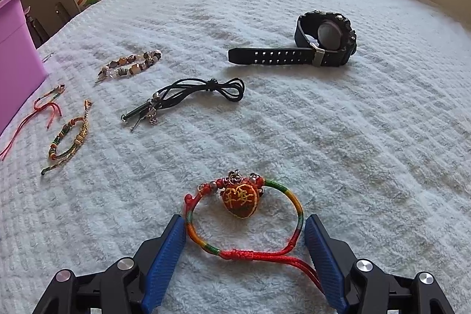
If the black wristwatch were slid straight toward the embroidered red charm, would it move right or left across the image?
left
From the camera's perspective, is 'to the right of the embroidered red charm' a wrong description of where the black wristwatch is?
no
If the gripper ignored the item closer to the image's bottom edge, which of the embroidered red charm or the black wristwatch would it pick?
the black wristwatch
